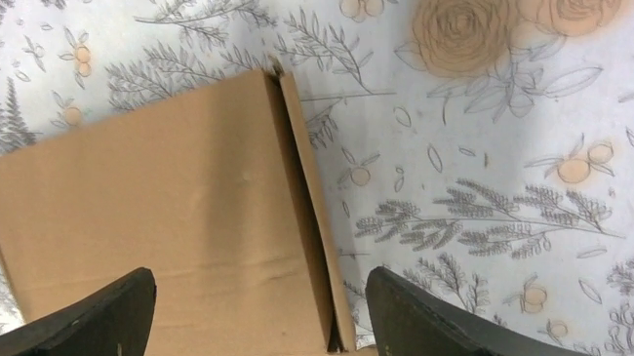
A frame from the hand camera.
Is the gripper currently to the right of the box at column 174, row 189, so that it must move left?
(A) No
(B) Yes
B
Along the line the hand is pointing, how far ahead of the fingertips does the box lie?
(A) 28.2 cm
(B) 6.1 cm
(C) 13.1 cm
B
